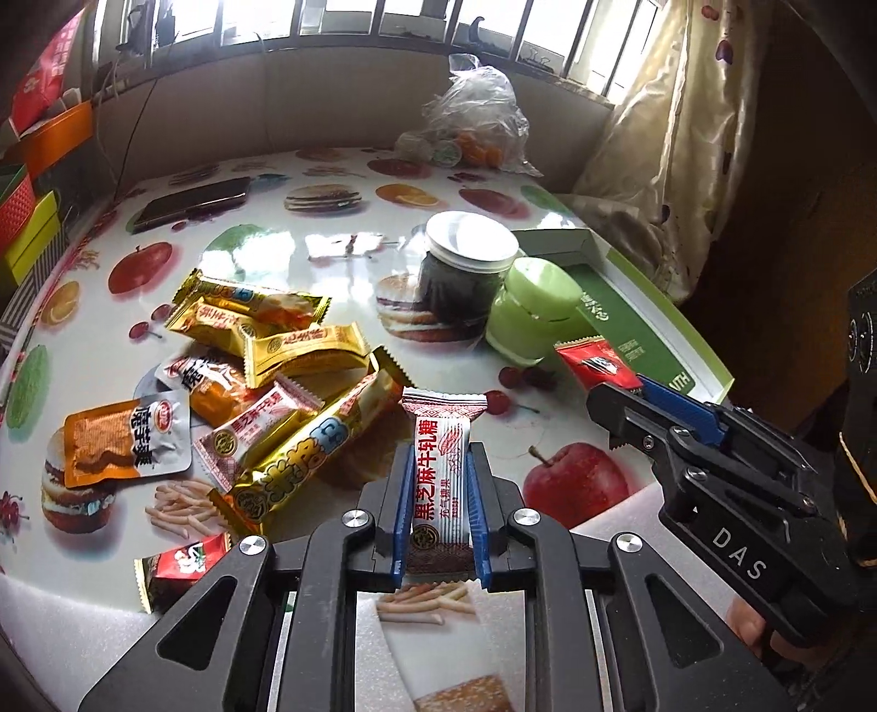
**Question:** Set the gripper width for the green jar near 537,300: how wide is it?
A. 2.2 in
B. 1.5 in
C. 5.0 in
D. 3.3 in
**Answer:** A

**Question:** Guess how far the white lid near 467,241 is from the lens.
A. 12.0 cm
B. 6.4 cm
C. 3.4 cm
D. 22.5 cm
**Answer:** D

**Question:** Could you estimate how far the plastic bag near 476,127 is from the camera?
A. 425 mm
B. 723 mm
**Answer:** A

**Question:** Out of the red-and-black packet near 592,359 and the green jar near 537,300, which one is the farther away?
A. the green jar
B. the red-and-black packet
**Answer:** A

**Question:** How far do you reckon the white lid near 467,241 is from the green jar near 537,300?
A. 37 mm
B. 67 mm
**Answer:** B

